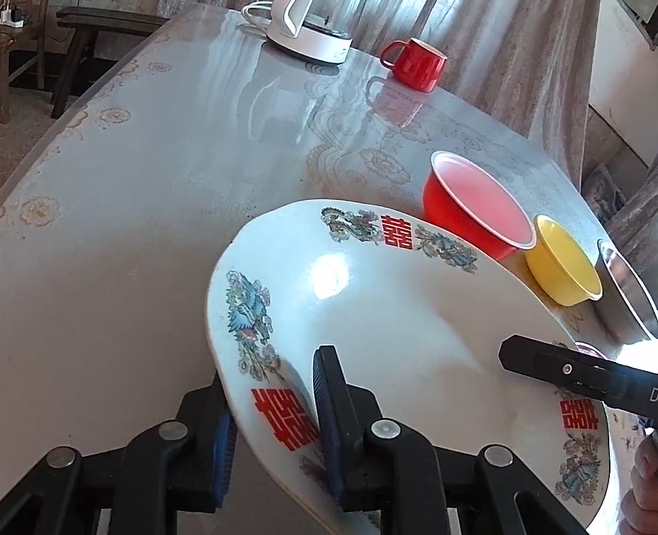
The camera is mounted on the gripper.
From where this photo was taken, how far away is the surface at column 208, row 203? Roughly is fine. Roughly 0.23 meters from the viewpoint.
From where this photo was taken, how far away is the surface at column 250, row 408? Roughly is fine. Roughly 0.09 meters from the viewpoint.
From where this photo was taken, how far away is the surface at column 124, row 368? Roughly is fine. Roughly 0.14 meters from the viewpoint.
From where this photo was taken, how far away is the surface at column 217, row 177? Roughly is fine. Roughly 0.25 meters from the viewpoint.
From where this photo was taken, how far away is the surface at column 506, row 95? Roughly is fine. Roughly 1.57 meters from the viewpoint.
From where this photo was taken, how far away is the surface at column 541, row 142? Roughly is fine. Roughly 1.71 meters from the viewpoint.
